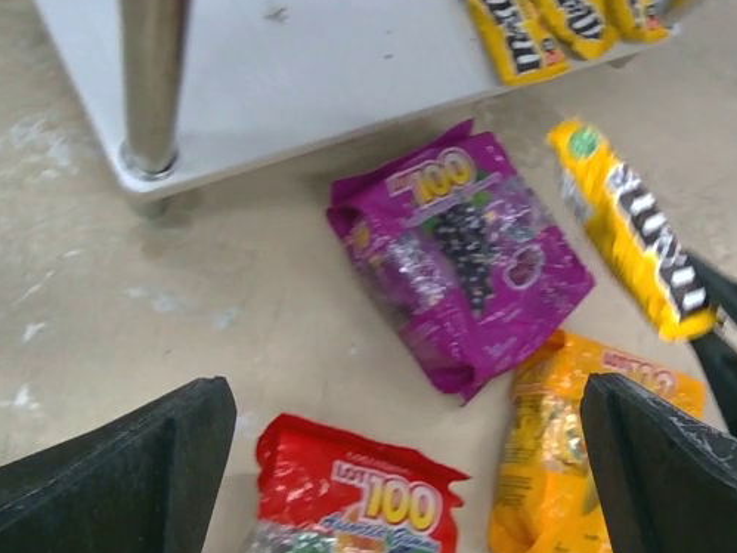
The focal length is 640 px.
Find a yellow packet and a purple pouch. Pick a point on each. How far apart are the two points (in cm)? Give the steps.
Yellow packet: pixel (545, 533), depth ~ 40.0 cm
Purple pouch: pixel (463, 256), depth ~ 44.2 cm
Difference across the image ~ 18.3 cm
Depth difference = 44.2 - 40.0 = 4.2 cm
Distance = sqrt(difference across the image**2 + depth difference**2) = sqrt(18.3**2 + 4.2**2) = 18.8 cm
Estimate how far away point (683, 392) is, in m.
0.469
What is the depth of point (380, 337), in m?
0.449
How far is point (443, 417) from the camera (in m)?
0.454
